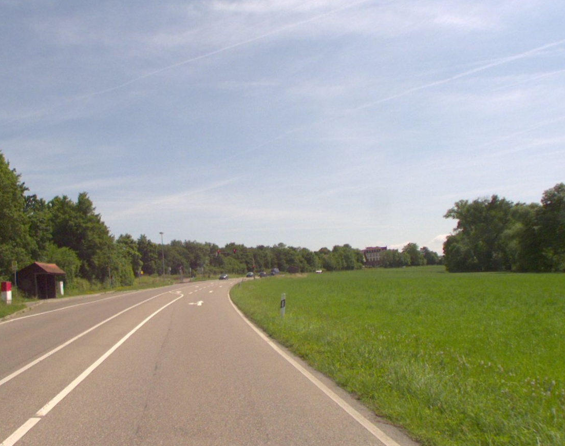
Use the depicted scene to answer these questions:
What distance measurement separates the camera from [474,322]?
47.1ft

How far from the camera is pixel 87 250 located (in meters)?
60.0

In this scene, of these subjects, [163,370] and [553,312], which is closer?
[163,370]

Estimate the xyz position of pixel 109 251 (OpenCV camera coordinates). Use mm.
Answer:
(-23339, 3599, 63244)

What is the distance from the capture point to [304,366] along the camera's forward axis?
27.0ft

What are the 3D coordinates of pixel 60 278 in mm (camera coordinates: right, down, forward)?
(-22125, 5343, 45967)

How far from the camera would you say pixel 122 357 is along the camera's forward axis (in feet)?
28.8

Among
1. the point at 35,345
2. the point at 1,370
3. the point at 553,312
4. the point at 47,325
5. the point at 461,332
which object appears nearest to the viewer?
the point at 1,370

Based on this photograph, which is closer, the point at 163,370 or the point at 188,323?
the point at 163,370

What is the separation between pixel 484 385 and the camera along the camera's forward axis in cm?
602

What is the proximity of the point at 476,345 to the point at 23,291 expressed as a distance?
36899 mm

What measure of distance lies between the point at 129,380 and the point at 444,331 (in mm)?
7890

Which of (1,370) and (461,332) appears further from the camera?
(461,332)

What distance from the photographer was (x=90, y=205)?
59961 millimetres

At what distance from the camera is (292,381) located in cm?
701

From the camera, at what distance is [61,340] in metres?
11.3

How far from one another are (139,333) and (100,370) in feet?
17.2

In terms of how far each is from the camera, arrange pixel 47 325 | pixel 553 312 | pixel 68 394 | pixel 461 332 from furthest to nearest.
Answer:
pixel 553 312 → pixel 47 325 → pixel 461 332 → pixel 68 394

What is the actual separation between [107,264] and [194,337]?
188 feet

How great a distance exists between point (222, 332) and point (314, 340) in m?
3.60

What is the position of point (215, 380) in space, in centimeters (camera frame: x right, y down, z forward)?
(-100, 224, 697)

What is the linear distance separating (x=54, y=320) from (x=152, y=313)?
4358mm

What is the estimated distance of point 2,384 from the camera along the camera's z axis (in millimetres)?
6313
